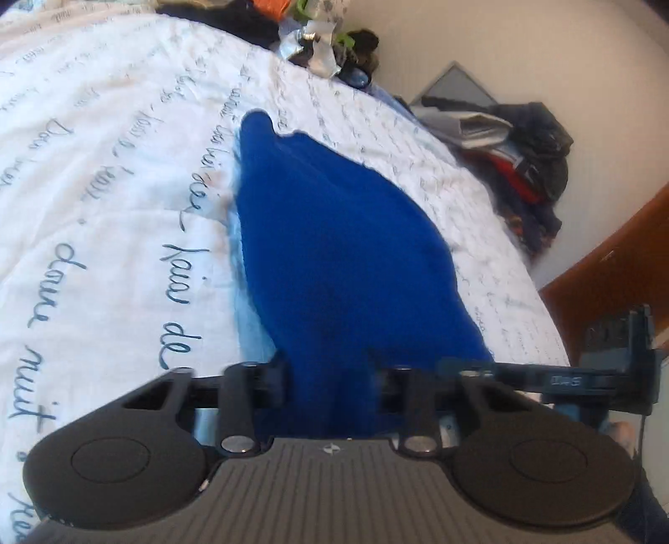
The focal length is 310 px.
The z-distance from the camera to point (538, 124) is 140.1 centimetres.
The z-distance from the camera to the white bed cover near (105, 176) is 15.0 centimetres.
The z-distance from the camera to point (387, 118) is 69.8 centimetres.
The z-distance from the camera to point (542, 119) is 141.0 centimetres.
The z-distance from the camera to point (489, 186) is 163.3 centimetres.
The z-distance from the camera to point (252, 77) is 37.5 centimetres.
